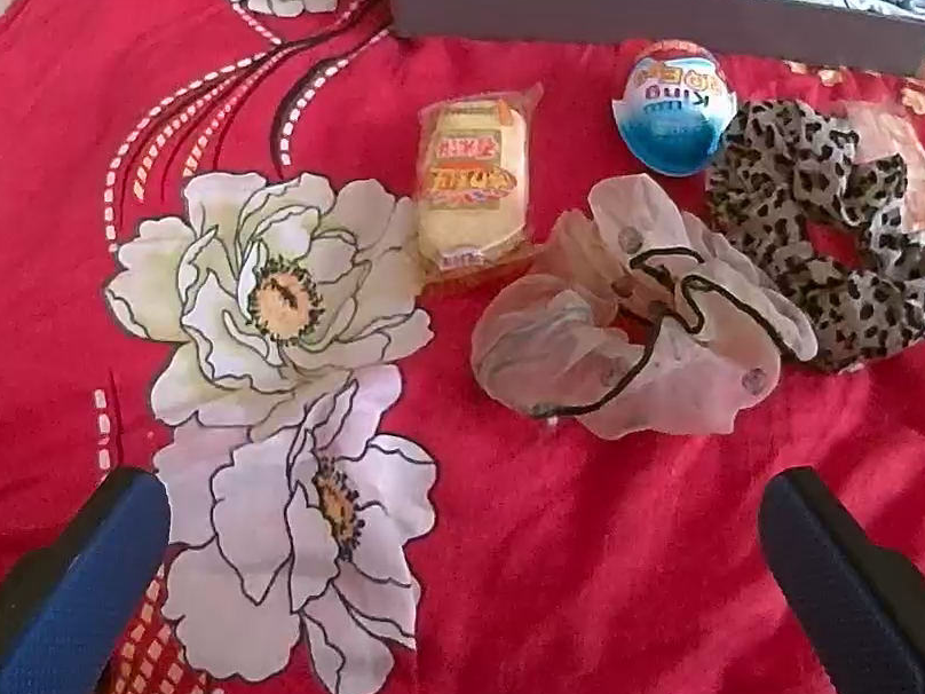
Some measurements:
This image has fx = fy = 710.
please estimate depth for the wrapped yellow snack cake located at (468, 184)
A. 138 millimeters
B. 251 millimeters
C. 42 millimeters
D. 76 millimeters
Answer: B. 251 millimeters
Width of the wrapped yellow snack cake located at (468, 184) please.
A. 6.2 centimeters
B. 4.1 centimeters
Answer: B. 4.1 centimeters
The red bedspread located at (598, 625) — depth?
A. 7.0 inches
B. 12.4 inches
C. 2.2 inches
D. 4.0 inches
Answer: A. 7.0 inches
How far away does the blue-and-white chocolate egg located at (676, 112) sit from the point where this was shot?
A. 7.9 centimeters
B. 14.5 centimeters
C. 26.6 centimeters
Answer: C. 26.6 centimeters
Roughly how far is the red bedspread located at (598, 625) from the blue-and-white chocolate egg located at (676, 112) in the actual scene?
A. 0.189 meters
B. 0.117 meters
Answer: A. 0.189 meters
